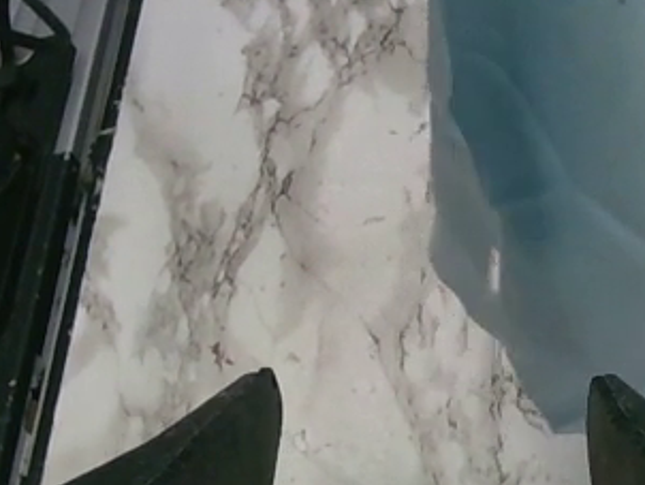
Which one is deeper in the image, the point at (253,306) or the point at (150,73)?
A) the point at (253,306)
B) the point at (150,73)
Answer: B)
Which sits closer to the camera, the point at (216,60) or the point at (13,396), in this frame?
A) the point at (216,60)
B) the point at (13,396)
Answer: B)
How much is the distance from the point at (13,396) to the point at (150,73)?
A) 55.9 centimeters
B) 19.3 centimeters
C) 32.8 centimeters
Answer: B)
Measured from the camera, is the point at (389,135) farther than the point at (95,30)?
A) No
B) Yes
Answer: A)
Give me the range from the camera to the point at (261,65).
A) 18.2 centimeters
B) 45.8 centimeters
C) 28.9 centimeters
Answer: B)
